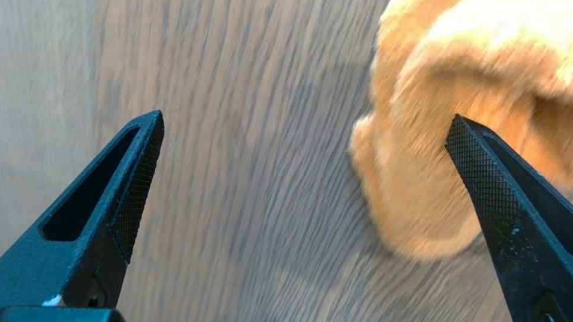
Q1. Distance from camera: which is greater, point (x=338, y=263) or point (x=463, y=97)? Answer in JSON.
A1. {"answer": "point (x=338, y=263)"}

Q2. the depth at point (x=481, y=139) (m)? A rough figure will do. Answer in JSON.
A2. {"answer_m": 0.11}

Q3. From where the camera sits, does point (x=271, y=17) lie nearer than point (x=196, y=304)? Answer in JSON.
A3. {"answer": true}

Q4. i need the depth for point (x=170, y=160)
Measure in m. A rough figure will do. Answer in JSON.
A4. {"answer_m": 0.24}

Q5. Compute the depth of point (x=263, y=51) in camera coordinates. Measure in m. A rough figure will do. Answer in JSON.
A5. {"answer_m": 0.20}

Q6. Estimate the distance that separates point (x=271, y=17) and point (x=196, y=304). Measure in m. A rough figure will do. Answer in JSON.
A6. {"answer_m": 0.20}

